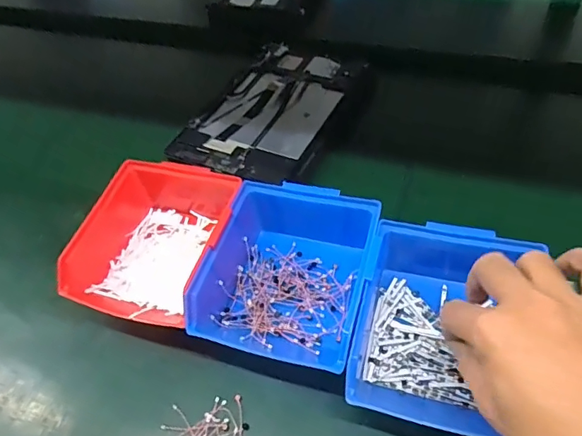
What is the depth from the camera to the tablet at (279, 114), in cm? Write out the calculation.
Opposite edges: (165, 155), (367, 65)
Physical span across the line of sight ≈ 25.9 cm
Apparent span = sqrt((367 - 165)^2 + (155 - 65)^2) = 221 px
Focal length ≈ 470 px
Distance from the camera = focal length * physical span / apparent span = 470 * 25.9 / 221 = 55.1 cm
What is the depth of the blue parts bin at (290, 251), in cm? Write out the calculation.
Opposite edges: (300, 185), (260, 356)
Physical span across the line of sight ≈ 14.3 cm
Apparent span = sqrt((300 - 260)^2 + (356 - 185)^2) = 176 px
Distance from the camera = focal length * physical span / apparent span = 470 * 14.3 / 176 = 38.2 cm
